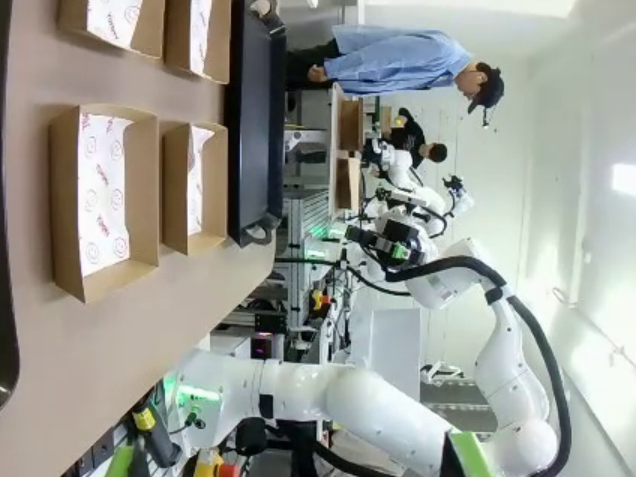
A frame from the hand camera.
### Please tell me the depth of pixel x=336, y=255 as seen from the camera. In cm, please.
Roughly 271.6 centimetres.

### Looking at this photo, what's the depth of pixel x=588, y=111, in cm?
About 371.5 centimetres.

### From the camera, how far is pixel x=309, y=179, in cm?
About 255.6 centimetres.

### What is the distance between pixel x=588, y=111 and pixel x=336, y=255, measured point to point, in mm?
Straight line: 2441 millimetres.

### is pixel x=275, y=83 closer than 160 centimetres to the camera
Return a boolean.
True

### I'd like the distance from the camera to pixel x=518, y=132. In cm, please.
I'd estimate 450.9 centimetres.

